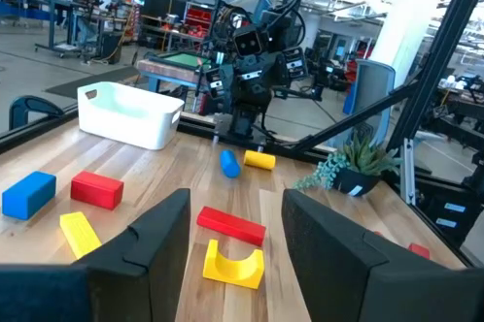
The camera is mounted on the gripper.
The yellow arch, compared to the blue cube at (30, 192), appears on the right side in the image.
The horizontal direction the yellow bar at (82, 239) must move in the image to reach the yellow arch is right.
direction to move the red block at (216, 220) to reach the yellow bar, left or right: left
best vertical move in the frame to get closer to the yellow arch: down
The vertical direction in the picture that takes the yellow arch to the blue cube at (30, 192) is up.
